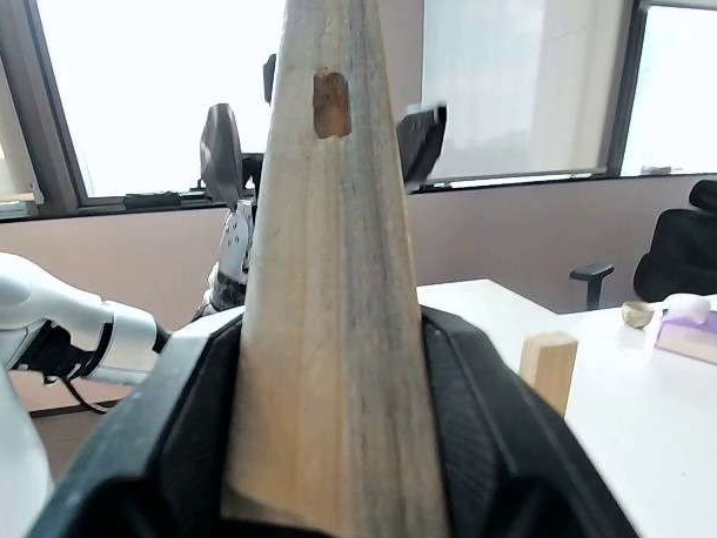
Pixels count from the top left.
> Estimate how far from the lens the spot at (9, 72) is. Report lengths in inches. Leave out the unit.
43.9
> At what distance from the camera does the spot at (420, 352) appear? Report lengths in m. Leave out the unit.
0.075
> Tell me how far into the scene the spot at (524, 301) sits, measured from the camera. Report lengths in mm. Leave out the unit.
875
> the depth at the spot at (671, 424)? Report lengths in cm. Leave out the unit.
48.0
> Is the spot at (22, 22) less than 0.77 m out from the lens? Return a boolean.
False
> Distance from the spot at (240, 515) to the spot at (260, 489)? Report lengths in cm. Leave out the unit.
0.6
